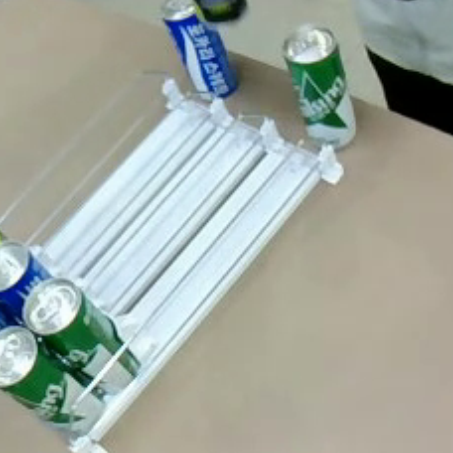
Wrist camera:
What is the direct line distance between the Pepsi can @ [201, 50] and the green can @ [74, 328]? About 33.3 cm.
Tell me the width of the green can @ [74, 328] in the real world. About 5.4 cm.
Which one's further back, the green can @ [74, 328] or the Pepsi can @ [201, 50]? The Pepsi can.
